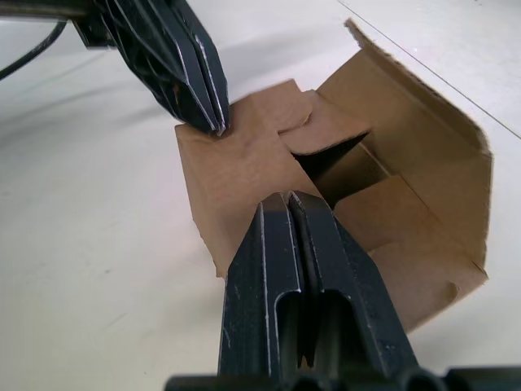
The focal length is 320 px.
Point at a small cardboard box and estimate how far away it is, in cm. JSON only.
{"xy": [373, 142], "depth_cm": 12.3}
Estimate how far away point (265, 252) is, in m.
0.07
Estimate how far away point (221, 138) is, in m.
0.12
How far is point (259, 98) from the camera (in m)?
0.14
